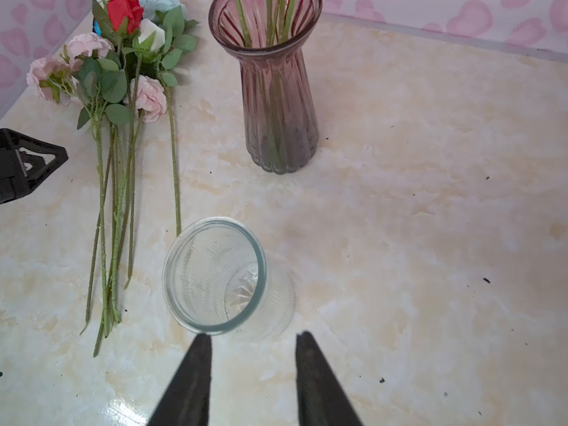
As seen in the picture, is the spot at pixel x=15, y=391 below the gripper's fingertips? Yes.
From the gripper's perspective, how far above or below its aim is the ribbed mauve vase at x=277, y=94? Estimate: 0.9 in up.
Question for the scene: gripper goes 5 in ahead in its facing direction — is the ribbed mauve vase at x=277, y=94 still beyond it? Yes
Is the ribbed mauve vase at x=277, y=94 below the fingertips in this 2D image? No.
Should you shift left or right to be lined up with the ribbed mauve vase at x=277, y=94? That's right.
